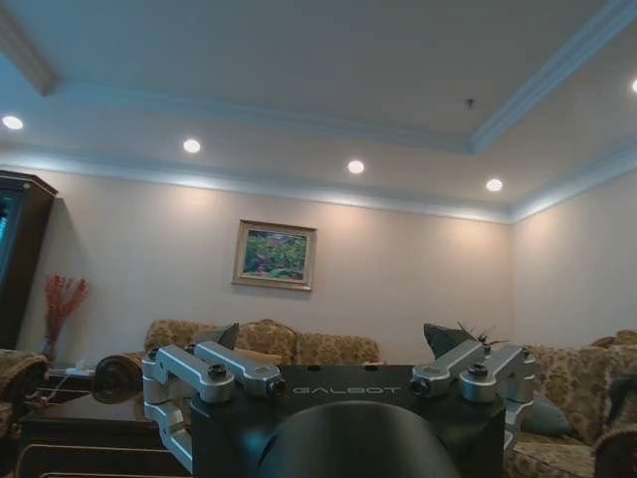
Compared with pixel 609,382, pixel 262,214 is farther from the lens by 2.05m.
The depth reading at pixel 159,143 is 3.70m.
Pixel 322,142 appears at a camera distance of 3.46m.
